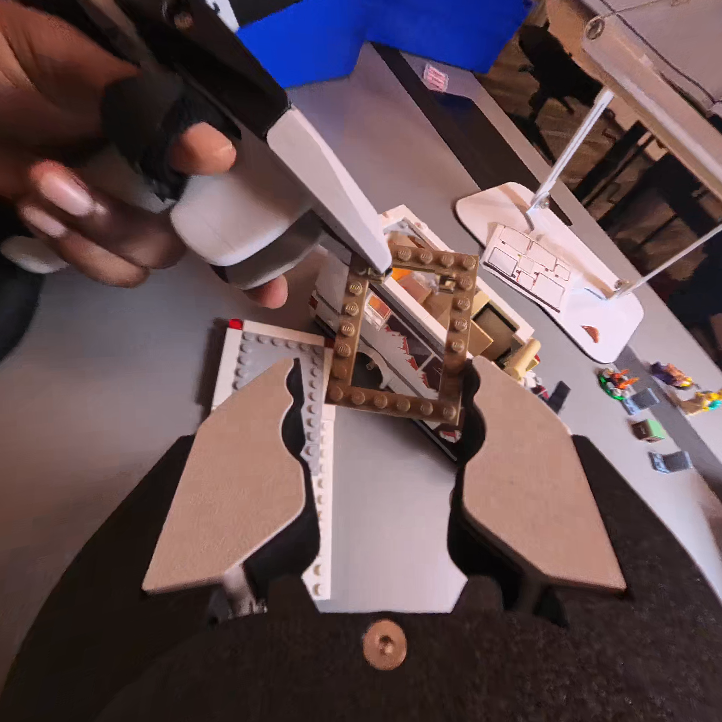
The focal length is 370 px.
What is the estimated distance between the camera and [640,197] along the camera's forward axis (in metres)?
1.62

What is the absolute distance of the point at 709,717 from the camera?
0.04 m

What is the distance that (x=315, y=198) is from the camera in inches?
5.03

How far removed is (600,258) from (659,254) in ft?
9.42

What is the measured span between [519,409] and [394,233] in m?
0.16

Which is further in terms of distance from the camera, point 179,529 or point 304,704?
point 179,529

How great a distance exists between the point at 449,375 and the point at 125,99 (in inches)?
5.03

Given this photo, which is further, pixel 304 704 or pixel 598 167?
pixel 598 167

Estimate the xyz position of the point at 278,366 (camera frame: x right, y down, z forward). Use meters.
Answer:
(-0.026, 0.002, 0.121)

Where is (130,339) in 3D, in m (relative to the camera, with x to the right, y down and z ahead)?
(-0.119, -0.010, 0.203)

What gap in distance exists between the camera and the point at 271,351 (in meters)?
0.22

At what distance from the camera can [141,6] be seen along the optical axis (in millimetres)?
118

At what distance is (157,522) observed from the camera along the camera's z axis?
7.1 centimetres

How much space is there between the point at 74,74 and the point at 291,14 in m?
0.27

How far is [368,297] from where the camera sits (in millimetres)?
205

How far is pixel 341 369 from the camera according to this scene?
0.13m

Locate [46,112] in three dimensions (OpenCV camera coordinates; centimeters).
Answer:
(-10.3, -8.1, 13.5)

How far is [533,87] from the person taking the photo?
3.01 metres

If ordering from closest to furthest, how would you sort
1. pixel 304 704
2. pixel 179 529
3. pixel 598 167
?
pixel 304 704
pixel 179 529
pixel 598 167

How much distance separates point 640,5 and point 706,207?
62.87 inches

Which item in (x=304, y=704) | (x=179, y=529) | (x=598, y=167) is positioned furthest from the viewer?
(x=598, y=167)

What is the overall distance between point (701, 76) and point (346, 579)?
38.4cm
